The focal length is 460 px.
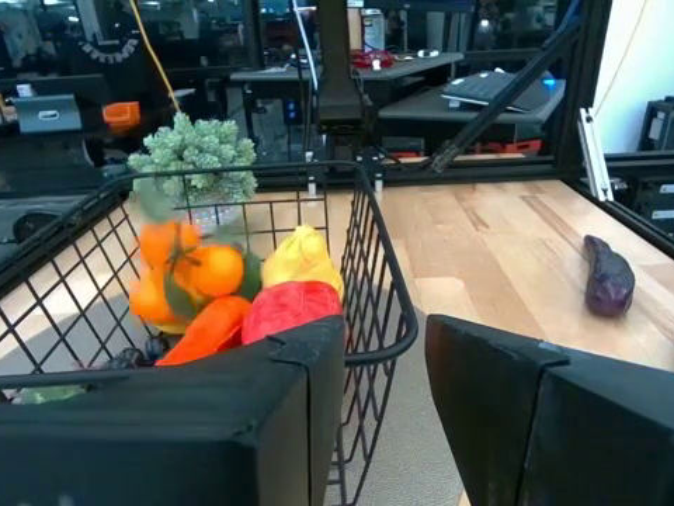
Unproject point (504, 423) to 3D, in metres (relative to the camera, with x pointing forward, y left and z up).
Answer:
(0.072, -0.027, -0.027)

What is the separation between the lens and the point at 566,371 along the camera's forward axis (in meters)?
0.059

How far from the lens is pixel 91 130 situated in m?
1.934

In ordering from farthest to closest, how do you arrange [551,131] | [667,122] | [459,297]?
[667,122] → [551,131] → [459,297]

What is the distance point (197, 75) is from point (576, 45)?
281.1 centimetres

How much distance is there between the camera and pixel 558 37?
0.639m

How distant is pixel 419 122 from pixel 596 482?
0.925 metres

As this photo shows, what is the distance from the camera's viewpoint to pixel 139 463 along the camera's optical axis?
0.121 feet

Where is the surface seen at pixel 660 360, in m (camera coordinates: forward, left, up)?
(0.338, -0.248, -0.082)

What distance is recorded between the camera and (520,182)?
0.703 m

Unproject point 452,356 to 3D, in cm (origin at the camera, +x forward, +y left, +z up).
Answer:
(9.1, -2.3, -2.1)

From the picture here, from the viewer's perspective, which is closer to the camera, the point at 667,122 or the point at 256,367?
the point at 256,367

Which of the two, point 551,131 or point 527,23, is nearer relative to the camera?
point 551,131

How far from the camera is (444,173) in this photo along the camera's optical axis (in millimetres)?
710

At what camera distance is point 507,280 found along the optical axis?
46.4cm

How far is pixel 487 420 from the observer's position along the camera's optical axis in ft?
0.255

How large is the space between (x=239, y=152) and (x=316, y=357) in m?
0.507

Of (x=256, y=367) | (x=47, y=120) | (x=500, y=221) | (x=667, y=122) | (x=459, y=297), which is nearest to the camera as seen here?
(x=256, y=367)

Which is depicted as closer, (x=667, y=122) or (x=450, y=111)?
(x=450, y=111)

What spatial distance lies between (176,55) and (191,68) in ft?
0.383

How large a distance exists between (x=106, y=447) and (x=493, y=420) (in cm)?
6.1

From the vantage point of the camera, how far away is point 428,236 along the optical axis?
1.837ft

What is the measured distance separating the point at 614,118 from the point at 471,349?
3.145 metres
